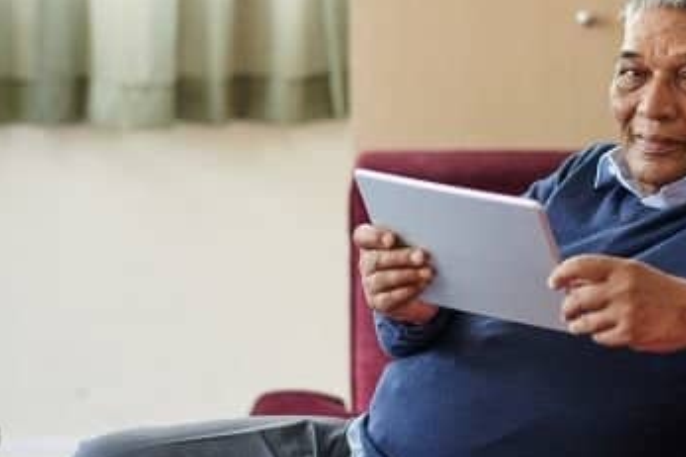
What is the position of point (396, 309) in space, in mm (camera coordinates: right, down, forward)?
(57, 86, 1978)

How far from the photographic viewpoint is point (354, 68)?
10.0 feet

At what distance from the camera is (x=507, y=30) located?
3.02 meters

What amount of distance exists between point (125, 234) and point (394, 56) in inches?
28.6

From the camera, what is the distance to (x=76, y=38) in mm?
3361

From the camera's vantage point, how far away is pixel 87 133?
344cm

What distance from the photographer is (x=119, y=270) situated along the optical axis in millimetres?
3506

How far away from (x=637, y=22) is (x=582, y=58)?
993mm

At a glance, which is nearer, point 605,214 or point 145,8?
point 605,214

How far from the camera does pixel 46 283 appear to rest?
3519 millimetres

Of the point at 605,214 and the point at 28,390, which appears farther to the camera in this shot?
the point at 28,390

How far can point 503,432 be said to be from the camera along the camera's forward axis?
1.92m

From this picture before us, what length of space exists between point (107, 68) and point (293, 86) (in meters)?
0.34

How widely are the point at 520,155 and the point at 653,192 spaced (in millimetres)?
523

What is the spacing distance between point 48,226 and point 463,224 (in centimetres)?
180

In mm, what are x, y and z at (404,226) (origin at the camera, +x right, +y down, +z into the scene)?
(64, -2, 1931)

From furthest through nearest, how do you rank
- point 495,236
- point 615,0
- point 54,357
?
point 54,357 → point 615,0 → point 495,236

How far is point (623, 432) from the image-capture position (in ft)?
6.11

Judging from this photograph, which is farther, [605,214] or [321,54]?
[321,54]

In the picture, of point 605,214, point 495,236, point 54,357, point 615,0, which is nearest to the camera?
point 495,236

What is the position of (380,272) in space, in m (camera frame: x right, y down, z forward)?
(0.04, 0.05, 1.96)

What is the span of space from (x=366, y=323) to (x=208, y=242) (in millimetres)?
982

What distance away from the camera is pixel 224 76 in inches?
131
